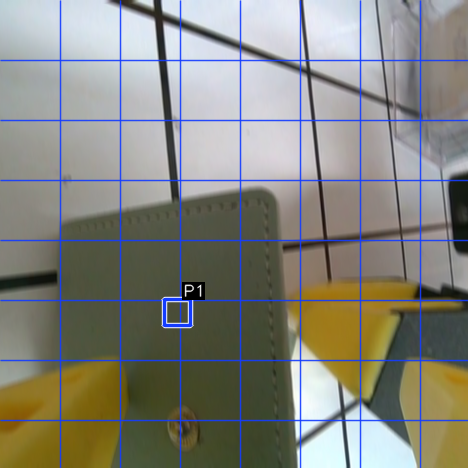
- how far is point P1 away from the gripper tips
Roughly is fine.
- 1 inch.
